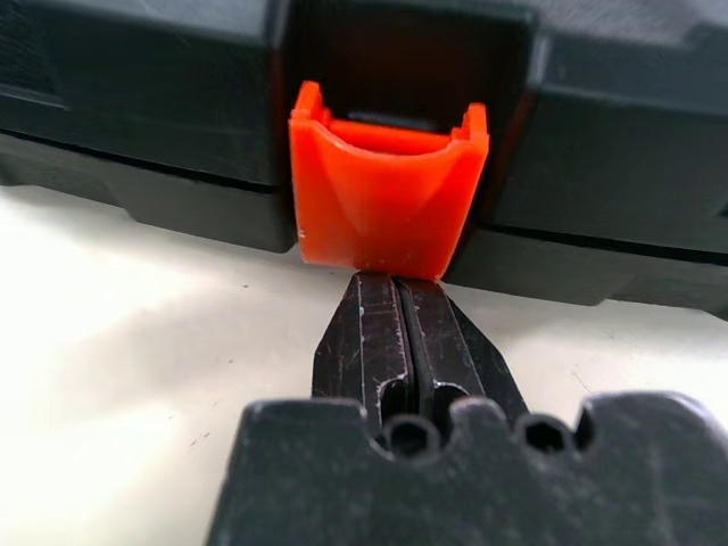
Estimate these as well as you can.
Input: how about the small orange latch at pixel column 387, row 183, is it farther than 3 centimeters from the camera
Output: Yep
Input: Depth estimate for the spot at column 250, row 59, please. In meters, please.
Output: Around 0.061 meters.
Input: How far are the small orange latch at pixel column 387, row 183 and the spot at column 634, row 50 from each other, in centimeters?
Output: It comes to 3.8 centimeters.
